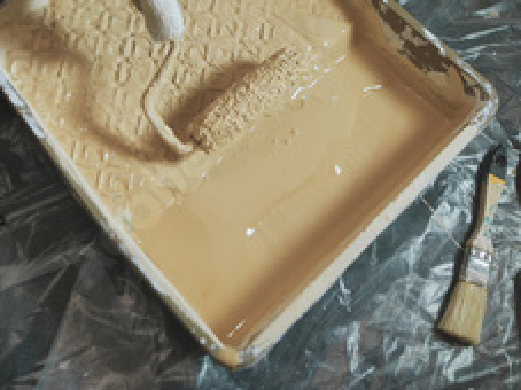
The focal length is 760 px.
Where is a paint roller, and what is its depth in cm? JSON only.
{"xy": [230, 102], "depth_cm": 61.3}
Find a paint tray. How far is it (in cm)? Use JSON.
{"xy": [283, 166], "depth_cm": 63.5}
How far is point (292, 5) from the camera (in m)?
0.690
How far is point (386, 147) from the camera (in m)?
0.646
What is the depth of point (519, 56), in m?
0.762
